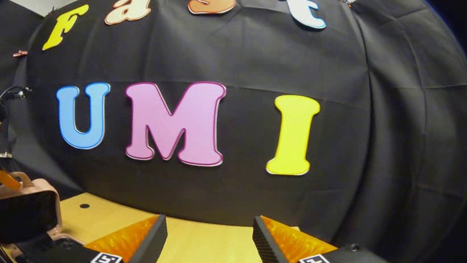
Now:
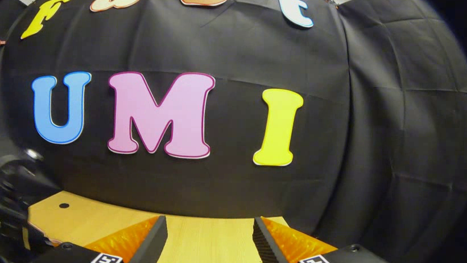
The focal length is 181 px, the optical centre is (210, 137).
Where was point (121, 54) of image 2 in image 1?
[136, 65]
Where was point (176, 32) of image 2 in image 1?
[187, 43]
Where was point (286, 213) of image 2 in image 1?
[302, 224]
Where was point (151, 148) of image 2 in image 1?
[166, 155]
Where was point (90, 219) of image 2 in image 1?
[107, 219]
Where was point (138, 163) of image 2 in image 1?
[154, 169]
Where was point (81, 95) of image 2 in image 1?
[101, 104]
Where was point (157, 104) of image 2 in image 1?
[170, 113]
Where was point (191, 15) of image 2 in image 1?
[201, 23]
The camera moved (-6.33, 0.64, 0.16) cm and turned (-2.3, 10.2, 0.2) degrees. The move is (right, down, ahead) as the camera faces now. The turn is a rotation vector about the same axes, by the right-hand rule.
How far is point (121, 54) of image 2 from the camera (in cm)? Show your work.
Match in image 1: (136, 65)
Lens distortion: too large to triangulate
Depth by eye ≈ 50.3 cm
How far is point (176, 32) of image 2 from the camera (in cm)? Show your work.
Match in image 1: (187, 43)
Lens distortion: too large to triangulate
Depth by eye ≈ 50.6 cm
